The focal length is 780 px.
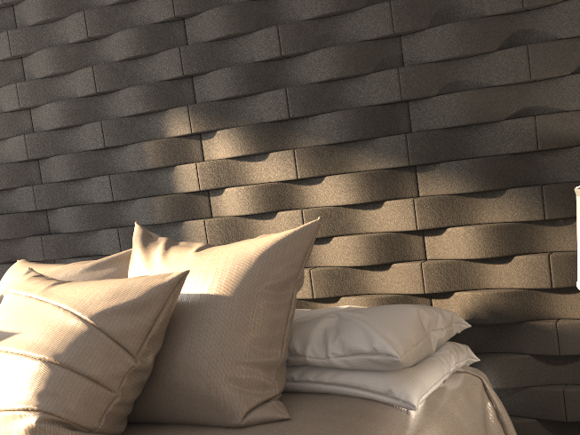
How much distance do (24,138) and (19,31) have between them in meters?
0.40

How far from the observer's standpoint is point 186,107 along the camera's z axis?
9.12 ft

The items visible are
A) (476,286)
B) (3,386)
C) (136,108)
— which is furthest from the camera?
(136,108)

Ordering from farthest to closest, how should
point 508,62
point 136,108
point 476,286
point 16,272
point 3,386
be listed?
point 136,108, point 16,272, point 476,286, point 508,62, point 3,386

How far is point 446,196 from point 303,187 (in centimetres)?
52

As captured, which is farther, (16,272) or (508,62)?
(16,272)

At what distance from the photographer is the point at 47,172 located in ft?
10.5

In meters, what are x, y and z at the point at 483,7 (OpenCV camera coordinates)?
(0.56, -0.61, 2.21)

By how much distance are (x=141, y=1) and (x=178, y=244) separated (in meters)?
1.05

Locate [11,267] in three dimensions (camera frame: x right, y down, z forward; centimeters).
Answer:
(-88, 16, 263)

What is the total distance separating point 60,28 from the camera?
3.08m

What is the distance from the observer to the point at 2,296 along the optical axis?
2452 mm

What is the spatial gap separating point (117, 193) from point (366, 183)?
3.35 feet

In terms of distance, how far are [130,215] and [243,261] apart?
3.62 feet

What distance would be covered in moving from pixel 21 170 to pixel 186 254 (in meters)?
1.40

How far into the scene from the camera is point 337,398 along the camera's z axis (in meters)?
2.03

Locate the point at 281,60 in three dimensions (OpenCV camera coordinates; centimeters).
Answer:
(-3, -51, 261)

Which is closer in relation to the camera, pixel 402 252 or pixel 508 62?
pixel 508 62

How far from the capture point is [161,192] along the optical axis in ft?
9.61

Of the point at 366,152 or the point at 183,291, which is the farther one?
the point at 366,152

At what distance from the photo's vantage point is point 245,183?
2729 millimetres

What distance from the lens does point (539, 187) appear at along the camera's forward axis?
2.16 meters

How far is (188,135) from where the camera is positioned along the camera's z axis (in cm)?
284
